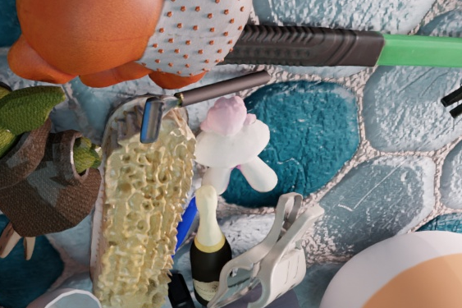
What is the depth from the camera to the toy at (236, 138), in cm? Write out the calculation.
Edges: (221, 97), (220, 194)
Actual span across the view ≈ 9.1 cm
Apparent span = √((221 − 220)² + (194 − 97)²) = 97 px
Focal length ≈ 750 px
Depth = focal length × actual span / apparent span = 750 × 9.1 / 97 = 70.4 cm
